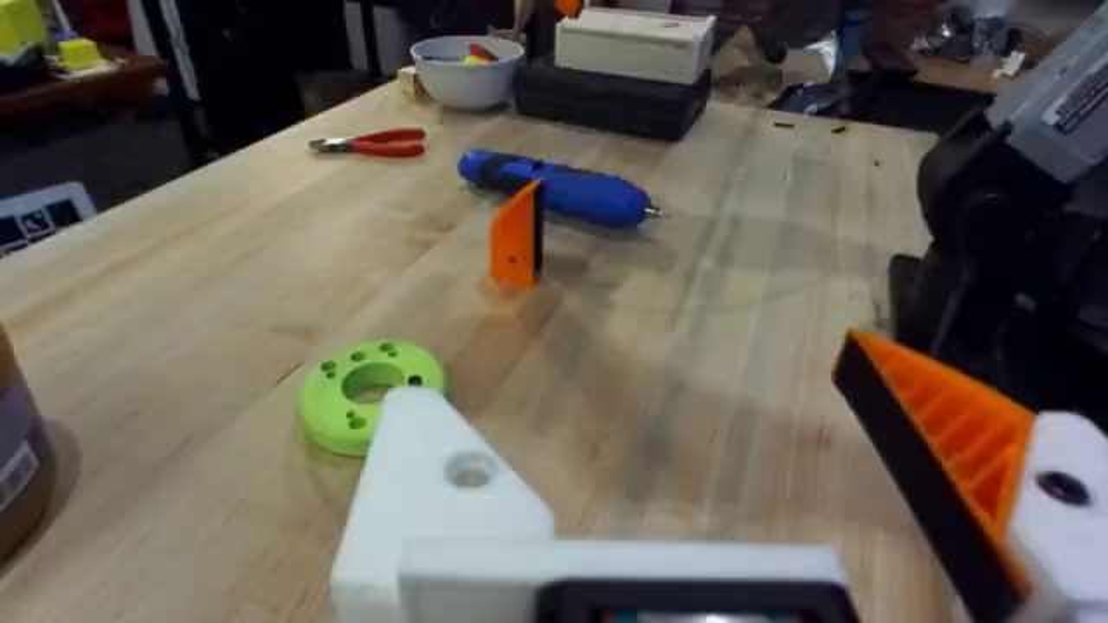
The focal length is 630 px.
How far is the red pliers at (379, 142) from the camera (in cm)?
73.2
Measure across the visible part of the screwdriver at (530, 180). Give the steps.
Actual span ~ 21.7 cm
Edge pixels: (459, 163), (662, 214)
Span in the image = sqrt((662 - 459)**2 + (214 - 163)**2) = 209 px
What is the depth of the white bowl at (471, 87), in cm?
82.9
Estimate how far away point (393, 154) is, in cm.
73.4
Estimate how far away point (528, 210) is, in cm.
48.1
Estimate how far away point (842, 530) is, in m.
0.336
